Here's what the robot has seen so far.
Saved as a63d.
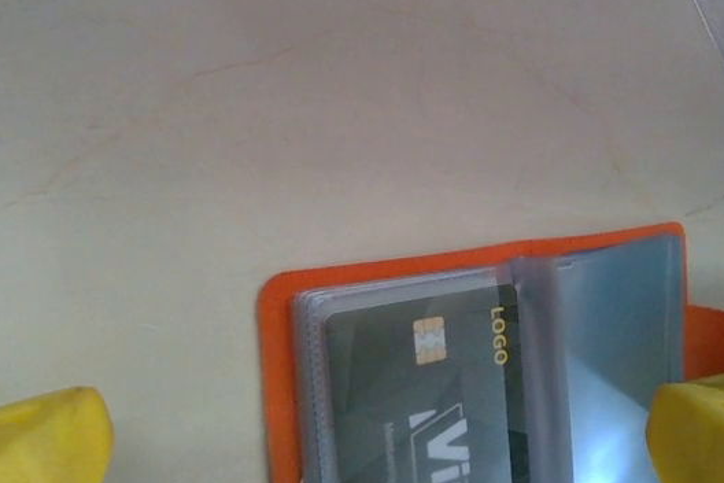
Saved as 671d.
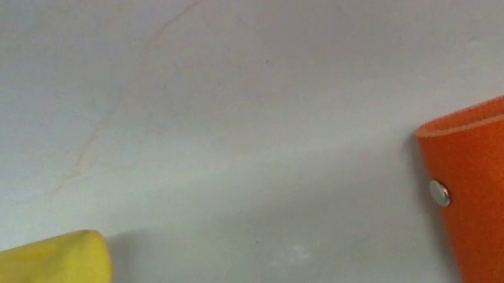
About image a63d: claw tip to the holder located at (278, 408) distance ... 4.4 cm
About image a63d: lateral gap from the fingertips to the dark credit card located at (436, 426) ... 1.5 cm to the right
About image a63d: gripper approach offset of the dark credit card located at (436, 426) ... 3.0 cm
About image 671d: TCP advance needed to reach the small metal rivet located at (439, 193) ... 0.6 cm
